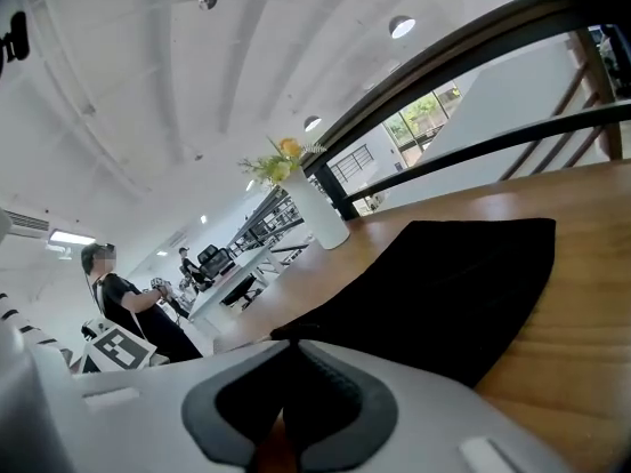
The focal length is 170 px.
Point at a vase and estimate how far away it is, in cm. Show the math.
Pixel: (315, 209)
Edges: (303, 217), (326, 200)
Apparent size = √((326 - 303)² + (217 - 200)²) = 29 px
Real size ≈ 8.0 cm
Distance from the camera = focal length · real size / apparent size = 170 · 8.0 / 29 = 46.9 cm
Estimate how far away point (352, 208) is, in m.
0.69
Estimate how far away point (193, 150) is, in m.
3.31
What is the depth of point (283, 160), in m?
0.41
